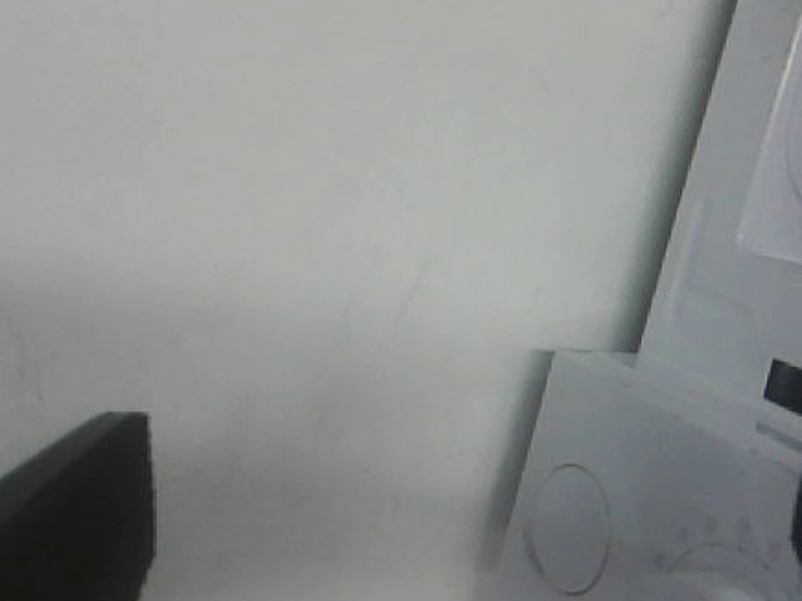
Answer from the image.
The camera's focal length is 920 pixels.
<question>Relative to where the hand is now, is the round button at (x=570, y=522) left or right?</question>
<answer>right</answer>
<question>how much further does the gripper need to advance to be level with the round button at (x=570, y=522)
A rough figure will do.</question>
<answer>approx. 133 mm</answer>
